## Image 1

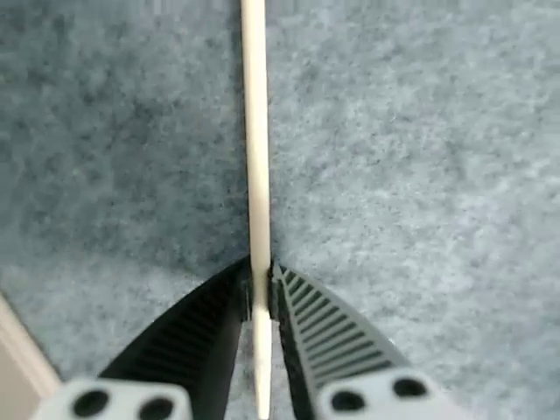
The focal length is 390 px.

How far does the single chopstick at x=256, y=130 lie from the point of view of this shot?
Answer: Around 10.0 centimetres.
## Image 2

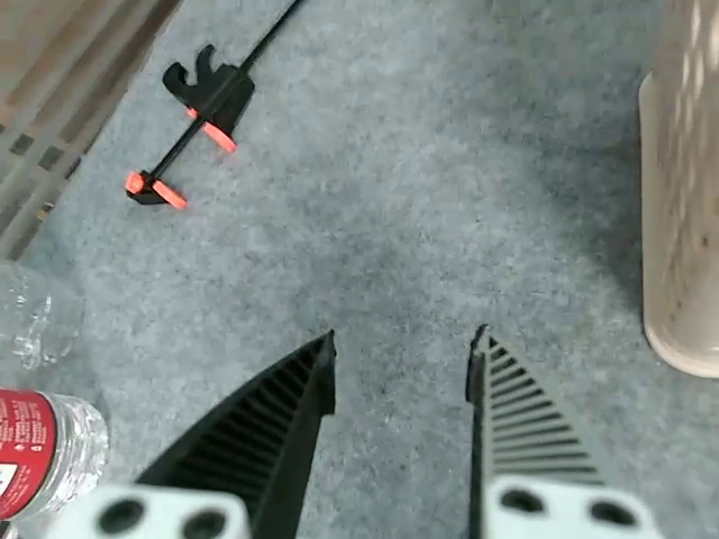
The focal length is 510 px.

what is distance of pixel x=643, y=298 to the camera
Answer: Around 19.7 centimetres.
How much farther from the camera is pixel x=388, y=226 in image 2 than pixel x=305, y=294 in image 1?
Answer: 15.0 centimetres.
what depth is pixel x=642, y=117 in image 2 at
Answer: Around 22.4 centimetres.
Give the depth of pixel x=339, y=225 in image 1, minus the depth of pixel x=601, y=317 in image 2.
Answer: -8.9 centimetres.
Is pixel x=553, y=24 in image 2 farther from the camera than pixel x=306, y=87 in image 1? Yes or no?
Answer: Yes.
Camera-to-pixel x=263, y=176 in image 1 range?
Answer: Around 10.4 centimetres.
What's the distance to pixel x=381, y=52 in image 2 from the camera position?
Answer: Around 29.9 centimetres.
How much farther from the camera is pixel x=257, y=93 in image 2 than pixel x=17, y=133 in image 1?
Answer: 22.8 centimetres.
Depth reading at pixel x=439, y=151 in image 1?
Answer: Around 10.3 centimetres.
